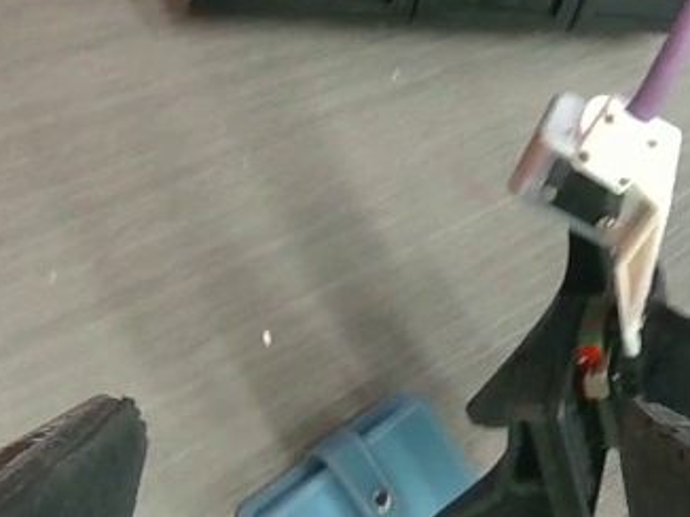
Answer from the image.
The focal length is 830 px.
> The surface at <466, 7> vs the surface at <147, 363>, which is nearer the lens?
The surface at <147, 363>.
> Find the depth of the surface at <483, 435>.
0.435 metres.
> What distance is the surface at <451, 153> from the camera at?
0.480 metres.
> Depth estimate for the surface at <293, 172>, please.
0.425 metres.
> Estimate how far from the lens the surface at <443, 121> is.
0.485 metres.
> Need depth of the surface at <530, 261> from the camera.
0.485 metres.
